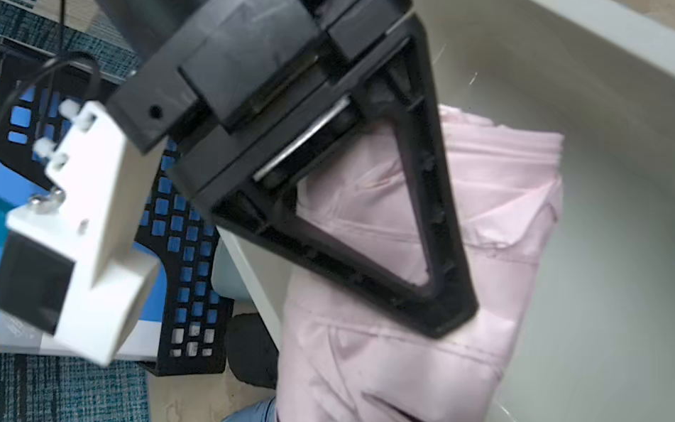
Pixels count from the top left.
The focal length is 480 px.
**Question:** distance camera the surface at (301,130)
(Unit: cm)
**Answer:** 10.6 centimetres

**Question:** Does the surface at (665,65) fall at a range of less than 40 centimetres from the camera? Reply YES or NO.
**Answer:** YES

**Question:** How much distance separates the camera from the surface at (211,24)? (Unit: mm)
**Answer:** 94 millimetres

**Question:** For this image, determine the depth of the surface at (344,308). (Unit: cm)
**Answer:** 14.2 centimetres

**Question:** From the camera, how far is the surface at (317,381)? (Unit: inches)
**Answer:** 5.7 inches

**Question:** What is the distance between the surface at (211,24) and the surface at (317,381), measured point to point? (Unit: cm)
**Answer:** 10.1 centimetres

